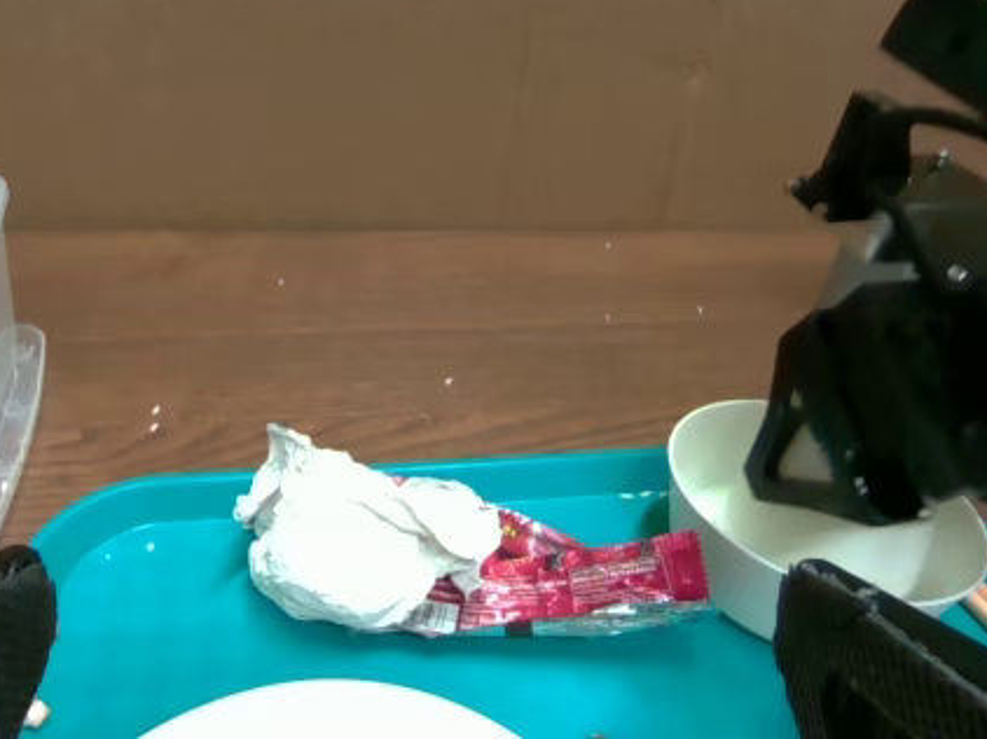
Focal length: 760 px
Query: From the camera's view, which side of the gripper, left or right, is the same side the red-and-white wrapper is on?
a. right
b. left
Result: a
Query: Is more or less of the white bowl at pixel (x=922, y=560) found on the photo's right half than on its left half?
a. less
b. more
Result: b
